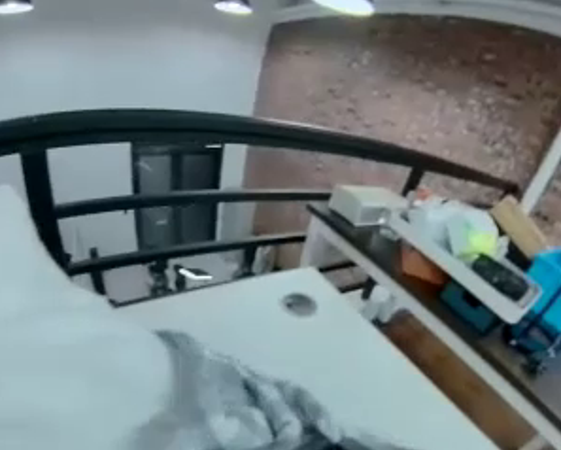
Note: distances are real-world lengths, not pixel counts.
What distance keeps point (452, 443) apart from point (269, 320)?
329mm

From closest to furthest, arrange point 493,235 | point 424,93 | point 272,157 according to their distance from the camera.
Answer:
1. point 493,235
2. point 424,93
3. point 272,157

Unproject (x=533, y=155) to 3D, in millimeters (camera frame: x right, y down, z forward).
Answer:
(2141, -747, 1959)

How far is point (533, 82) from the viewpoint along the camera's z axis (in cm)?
192.9

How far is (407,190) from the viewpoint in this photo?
1344mm

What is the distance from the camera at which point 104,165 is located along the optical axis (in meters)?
5.29

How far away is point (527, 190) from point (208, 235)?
5935 mm

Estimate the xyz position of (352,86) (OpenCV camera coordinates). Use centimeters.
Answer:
(94.9, -201.5, 398.0)

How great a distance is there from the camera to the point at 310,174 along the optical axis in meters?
4.86

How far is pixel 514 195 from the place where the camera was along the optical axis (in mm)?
2100

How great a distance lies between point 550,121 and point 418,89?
4.987 feet

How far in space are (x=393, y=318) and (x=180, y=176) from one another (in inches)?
231.17

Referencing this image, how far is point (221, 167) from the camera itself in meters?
6.74

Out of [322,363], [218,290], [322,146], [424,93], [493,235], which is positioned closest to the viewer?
[322,363]

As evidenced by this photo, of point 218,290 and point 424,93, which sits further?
point 424,93

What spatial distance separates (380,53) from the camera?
3510 millimetres

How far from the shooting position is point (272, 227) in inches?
236.52

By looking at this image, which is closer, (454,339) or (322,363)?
(322,363)

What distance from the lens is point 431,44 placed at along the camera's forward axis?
2850 mm

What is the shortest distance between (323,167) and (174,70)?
11.180 ft

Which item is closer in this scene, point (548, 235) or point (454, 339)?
point (454, 339)

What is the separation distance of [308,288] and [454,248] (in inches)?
13.81

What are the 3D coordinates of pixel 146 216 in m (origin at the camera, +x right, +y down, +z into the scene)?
(-2.758, -0.250, 5.897)
